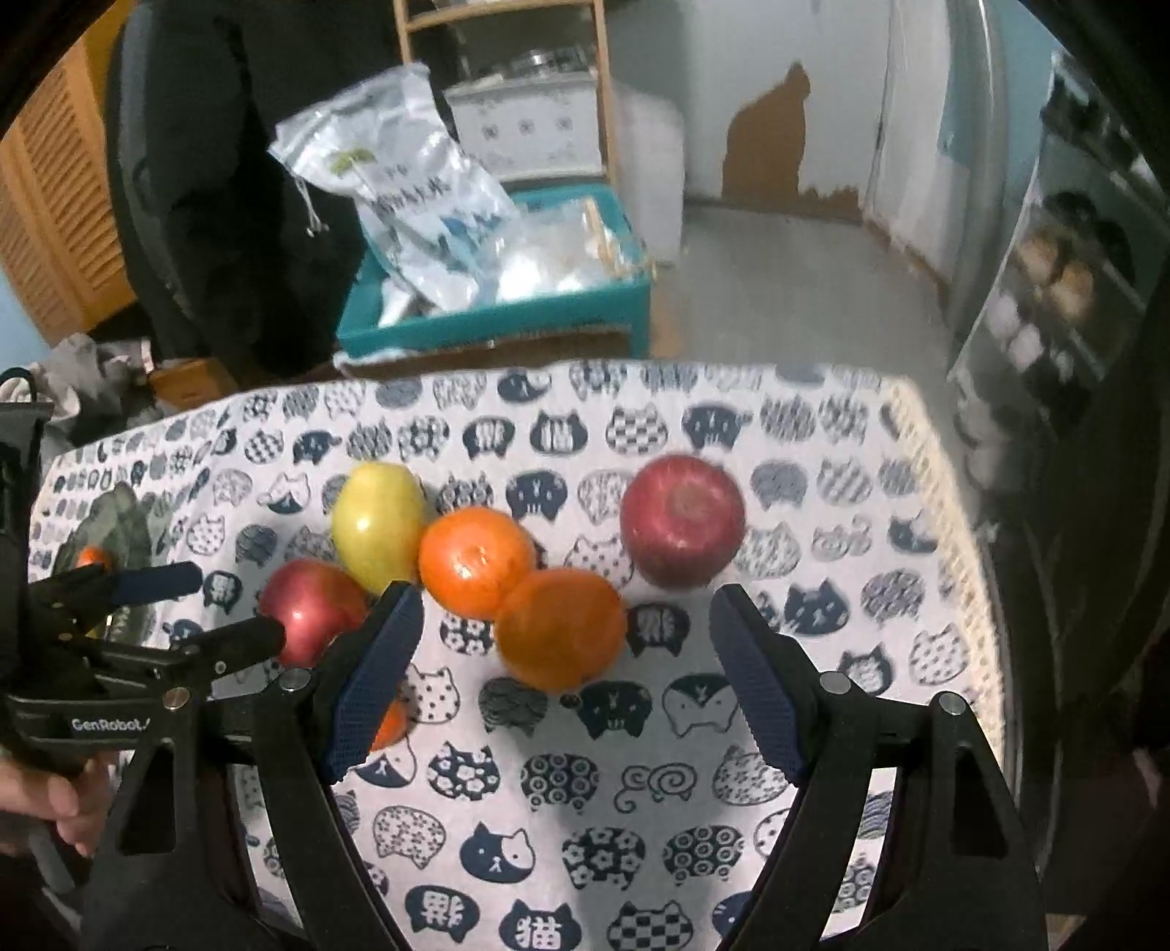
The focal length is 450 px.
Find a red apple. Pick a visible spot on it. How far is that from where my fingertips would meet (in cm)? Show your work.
Where the fingertips would meet: pixel (569, 598), depth ≈ 12.9 cm
Red apple: pixel (680, 506), depth ≈ 22.0 cm
Ahead = object depth - fingertip depth = 22.0 - 12.9 = 9.1 cm
Right of the fingertips ≈ 5.6 cm
Down from the fingertips ≈ -2.0 cm
Straight-line distance = sqrt(ahead^2 + right^2 + down^2) = sqrt(9.1^2 + 5.6^2 + (-2.0)^2) = 10.9 cm
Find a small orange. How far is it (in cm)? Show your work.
Location: (473, 556)
Edge pixels: (437, 601), (507, 516)
Size in pixels = sqrt((507 - 437)^2 + (601 - 516)^2) = 110 px
Physical size ≈ 6.0 cm
Depth = focal length * physical size / size in pixels = 450 * 6.0 / 110 = 24.5 cm
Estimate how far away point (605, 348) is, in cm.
49.4
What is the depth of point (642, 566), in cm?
23.4
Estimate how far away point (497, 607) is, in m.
0.228
